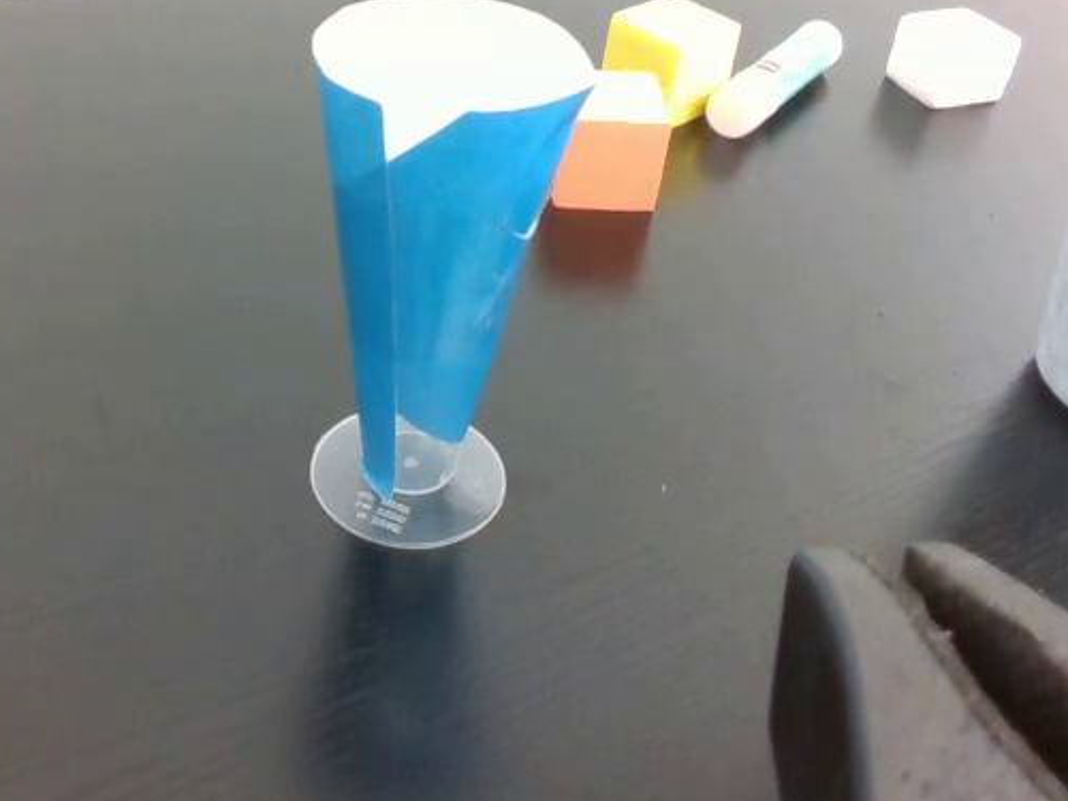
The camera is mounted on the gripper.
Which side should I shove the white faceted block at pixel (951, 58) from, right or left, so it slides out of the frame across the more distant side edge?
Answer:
right
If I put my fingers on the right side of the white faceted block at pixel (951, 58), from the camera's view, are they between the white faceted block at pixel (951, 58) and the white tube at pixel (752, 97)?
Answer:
no
